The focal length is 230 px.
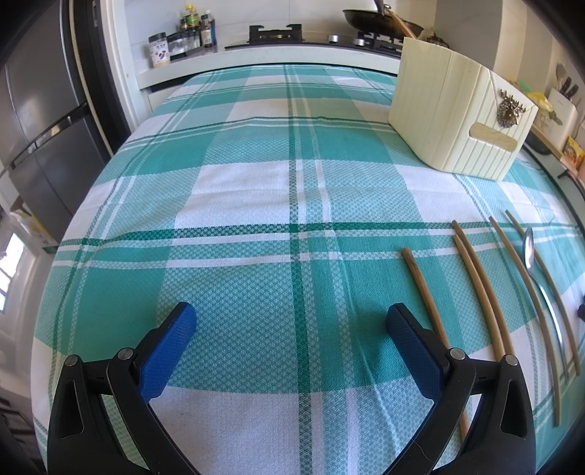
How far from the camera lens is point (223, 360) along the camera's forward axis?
95mm

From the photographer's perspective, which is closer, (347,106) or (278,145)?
(278,145)

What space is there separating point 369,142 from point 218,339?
223mm

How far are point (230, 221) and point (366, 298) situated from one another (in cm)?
9.7

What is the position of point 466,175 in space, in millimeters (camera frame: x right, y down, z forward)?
(199, -75, 191)

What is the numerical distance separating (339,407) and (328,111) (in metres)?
0.305

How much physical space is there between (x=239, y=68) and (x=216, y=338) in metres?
0.588

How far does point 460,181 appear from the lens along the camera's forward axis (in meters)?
0.182

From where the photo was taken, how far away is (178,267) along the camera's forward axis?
0.407ft

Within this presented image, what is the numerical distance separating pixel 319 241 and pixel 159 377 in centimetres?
11.2

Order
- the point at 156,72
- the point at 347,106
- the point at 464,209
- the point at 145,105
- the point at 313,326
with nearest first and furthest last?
the point at 313,326 → the point at 464,209 → the point at 347,106 → the point at 156,72 → the point at 145,105

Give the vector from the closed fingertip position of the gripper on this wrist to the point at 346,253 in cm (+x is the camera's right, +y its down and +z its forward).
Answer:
(3.4, -2.8, 0.1)

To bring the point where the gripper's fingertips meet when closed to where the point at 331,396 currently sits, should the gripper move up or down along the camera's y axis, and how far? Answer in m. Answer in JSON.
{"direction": "down", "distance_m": 0.036}

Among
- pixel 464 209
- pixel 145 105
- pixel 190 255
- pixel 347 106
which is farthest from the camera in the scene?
pixel 145 105

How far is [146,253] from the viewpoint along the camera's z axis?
13.0 cm

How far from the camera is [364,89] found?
1.111 ft

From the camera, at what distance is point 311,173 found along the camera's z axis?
175 mm

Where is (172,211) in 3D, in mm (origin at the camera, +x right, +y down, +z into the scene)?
(-88, -23, 151)

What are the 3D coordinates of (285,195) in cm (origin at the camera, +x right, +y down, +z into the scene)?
(-0.4, -3.3, 15.9)

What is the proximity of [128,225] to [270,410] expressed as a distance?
16.0 centimetres

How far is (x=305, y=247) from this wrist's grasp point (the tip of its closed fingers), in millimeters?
33

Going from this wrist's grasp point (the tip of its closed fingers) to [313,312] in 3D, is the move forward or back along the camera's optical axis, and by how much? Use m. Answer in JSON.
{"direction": "back", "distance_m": 0.020}

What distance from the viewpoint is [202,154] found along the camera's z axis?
19.5 centimetres

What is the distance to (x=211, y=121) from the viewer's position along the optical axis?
24.4 centimetres

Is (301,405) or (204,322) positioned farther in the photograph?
(204,322)

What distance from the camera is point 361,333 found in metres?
0.103

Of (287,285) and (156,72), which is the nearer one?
(287,285)
